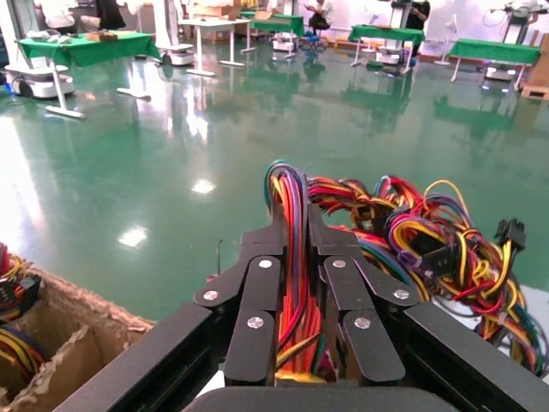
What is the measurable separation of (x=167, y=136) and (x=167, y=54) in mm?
2728

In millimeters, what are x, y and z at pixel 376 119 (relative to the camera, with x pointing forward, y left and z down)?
(3831, -1034, -878)

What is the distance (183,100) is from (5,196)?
2206 millimetres

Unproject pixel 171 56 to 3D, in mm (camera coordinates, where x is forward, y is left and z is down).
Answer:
(5383, 1492, -2155)

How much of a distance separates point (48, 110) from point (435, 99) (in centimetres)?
419.8

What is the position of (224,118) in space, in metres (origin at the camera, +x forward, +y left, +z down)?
(3.696, 0.497, -0.865)

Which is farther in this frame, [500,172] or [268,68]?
[268,68]

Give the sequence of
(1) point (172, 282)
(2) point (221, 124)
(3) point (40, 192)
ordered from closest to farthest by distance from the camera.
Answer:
(1) point (172, 282) → (3) point (40, 192) → (2) point (221, 124)

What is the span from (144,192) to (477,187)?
2331mm

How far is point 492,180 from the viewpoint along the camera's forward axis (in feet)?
9.144

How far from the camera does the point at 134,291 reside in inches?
66.96

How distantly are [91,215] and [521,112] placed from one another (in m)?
4.344

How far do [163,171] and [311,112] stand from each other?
188.0 cm

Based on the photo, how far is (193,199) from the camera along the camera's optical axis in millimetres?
2380

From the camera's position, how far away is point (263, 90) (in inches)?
179.73

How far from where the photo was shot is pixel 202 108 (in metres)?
3.902

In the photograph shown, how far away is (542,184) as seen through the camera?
2.733m

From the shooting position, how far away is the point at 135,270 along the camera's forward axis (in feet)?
5.941

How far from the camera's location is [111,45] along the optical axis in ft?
11.070

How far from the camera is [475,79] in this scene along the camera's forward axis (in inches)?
204.12

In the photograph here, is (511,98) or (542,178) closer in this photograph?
(542,178)

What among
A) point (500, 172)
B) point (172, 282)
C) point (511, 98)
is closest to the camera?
point (172, 282)

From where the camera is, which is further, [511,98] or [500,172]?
[511,98]
